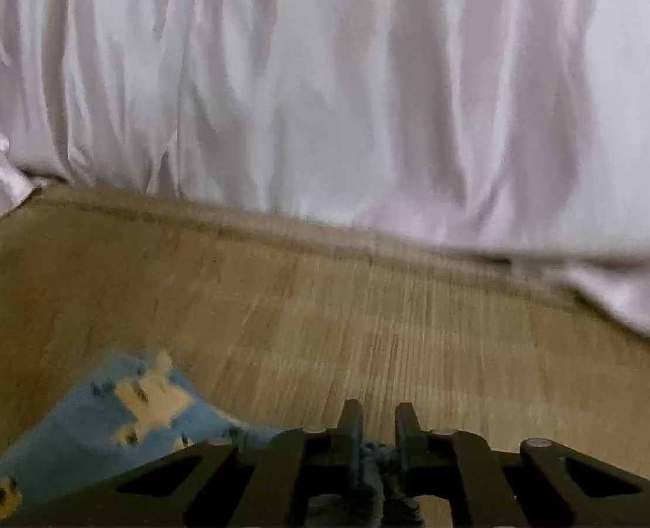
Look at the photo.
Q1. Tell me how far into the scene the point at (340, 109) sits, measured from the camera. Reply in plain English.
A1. Roughly 0.415 meters.

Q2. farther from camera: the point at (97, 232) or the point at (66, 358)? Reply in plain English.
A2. It's the point at (97, 232).

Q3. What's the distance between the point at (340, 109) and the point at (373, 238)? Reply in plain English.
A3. My estimate is 0.138 meters.

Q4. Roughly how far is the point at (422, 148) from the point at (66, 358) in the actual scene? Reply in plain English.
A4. Estimated: 0.372 meters.

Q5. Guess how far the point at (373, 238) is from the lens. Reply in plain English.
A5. I'd estimate 0.453 meters.

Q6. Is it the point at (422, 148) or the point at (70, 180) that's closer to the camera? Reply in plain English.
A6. It looks like the point at (422, 148) is nearer.

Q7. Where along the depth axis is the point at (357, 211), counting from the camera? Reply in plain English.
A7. 0.482 meters.

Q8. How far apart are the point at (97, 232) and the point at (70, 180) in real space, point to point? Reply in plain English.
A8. Just about 0.160 meters.

